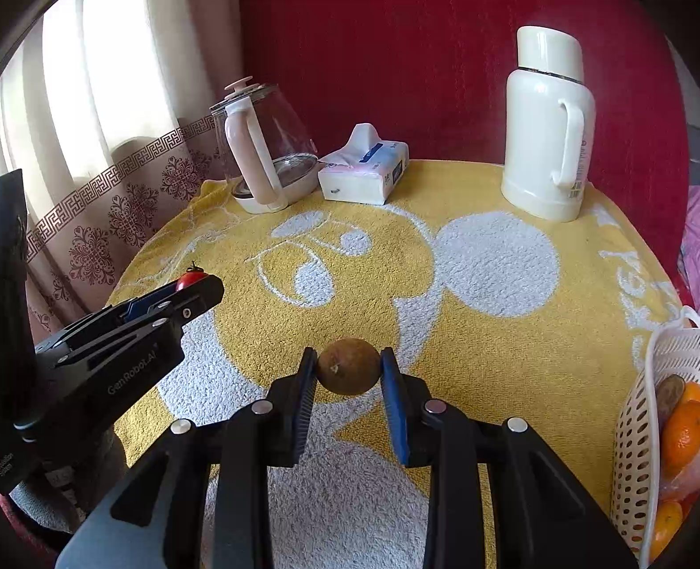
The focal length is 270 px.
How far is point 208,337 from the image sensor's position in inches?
8.98

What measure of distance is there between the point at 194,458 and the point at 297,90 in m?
1.027

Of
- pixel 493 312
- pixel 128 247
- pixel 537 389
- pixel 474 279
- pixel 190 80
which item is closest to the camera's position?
pixel 537 389

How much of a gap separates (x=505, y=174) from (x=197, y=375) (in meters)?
0.424

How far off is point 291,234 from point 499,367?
0.853 ft

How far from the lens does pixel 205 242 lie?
0.342 meters

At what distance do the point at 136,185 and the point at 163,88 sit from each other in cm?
28.3

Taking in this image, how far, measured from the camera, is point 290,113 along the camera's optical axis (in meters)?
0.339

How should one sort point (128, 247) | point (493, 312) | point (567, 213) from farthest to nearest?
point (128, 247) > point (567, 213) > point (493, 312)

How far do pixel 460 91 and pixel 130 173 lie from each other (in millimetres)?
954

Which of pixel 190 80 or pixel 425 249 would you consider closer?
pixel 425 249

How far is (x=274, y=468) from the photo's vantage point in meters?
0.139

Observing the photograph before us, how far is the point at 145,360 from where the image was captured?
0.249ft

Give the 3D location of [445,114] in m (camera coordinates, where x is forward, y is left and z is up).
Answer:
(0.655, -0.285, 0.505)

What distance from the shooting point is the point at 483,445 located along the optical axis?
0.204 feet

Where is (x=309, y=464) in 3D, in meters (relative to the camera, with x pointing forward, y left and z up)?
(0.139, 0.024, -0.110)

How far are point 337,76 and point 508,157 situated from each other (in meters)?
0.691

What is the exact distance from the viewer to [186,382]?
7.65 inches

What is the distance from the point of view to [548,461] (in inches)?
1.82

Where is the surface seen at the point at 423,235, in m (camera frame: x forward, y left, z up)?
(0.274, -0.077, 0.051)

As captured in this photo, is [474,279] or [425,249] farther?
[425,249]

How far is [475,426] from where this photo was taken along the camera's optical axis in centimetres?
6.9
